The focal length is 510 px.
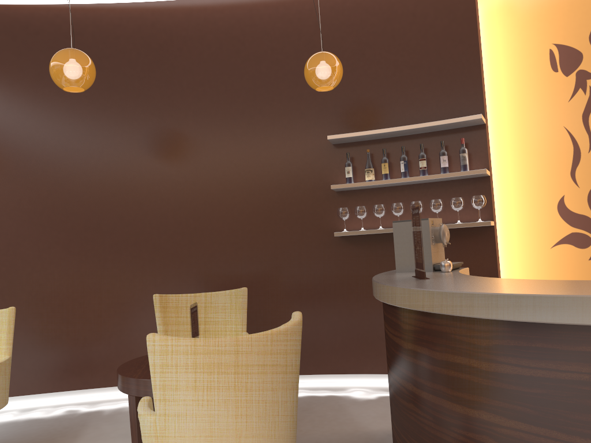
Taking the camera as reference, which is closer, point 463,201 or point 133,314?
point 463,201

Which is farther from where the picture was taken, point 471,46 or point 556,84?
point 556,84

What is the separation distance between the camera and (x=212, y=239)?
194 inches

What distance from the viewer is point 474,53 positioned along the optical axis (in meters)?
4.39

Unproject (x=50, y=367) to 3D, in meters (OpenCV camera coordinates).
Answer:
(-2.29, 1.36, 4.78)

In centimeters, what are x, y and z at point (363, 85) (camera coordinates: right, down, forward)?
(63, -126, 475)

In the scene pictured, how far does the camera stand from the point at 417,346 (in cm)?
239

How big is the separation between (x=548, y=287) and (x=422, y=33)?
3244 mm

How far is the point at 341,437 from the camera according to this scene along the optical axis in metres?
3.48

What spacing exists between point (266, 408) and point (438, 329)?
810mm

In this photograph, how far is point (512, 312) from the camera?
186 cm

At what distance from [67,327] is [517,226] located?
4391 millimetres

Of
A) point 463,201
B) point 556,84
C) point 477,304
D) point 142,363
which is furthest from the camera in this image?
point 556,84

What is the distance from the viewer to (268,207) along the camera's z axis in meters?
4.90

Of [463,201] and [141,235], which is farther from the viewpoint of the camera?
[141,235]

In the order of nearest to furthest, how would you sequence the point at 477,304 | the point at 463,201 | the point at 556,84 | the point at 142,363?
the point at 477,304 → the point at 142,363 → the point at 463,201 → the point at 556,84

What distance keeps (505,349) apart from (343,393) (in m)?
2.75

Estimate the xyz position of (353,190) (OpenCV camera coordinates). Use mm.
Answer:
(538, -287, 4750)

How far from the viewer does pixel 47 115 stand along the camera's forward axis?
16.0 ft

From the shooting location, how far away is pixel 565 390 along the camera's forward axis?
1.79 metres

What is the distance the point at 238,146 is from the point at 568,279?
10.9 feet

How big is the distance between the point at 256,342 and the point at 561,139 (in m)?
3.92

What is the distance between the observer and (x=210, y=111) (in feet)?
16.3
